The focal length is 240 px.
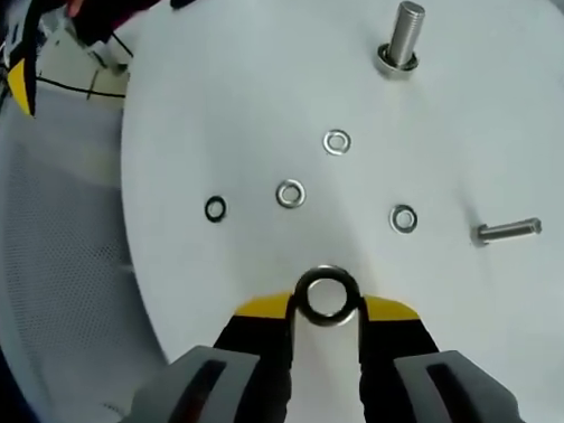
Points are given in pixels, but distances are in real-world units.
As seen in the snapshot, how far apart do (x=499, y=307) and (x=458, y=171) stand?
11.3 cm

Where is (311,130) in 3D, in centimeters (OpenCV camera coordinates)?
(2.0, -5.8, 16.2)

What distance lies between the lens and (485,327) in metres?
0.11

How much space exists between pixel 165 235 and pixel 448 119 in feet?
0.80

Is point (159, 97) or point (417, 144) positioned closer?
point (417, 144)

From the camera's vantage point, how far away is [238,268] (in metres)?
0.16

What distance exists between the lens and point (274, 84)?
0.18m

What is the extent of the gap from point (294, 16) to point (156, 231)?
9.79 inches

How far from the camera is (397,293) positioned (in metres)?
0.13

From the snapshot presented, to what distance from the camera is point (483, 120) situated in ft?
0.45

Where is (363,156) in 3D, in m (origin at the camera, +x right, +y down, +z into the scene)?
(0.055, -0.038, 0.152)

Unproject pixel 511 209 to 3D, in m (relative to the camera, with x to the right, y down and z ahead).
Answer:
(0.177, 0.003, 0.121)

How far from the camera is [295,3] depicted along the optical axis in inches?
7.69

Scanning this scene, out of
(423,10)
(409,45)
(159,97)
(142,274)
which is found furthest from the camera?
(159,97)

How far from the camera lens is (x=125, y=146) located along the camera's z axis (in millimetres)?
201

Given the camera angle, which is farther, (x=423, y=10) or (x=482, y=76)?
(x=482, y=76)

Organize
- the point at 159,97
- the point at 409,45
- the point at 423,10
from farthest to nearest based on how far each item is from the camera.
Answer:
the point at 159,97
the point at 409,45
the point at 423,10

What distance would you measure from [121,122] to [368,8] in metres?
0.31

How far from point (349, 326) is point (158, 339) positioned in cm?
15.6

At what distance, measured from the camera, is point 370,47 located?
16.6 cm

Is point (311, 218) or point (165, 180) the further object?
point (165, 180)

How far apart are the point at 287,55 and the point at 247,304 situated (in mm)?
198

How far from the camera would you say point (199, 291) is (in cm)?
16.0
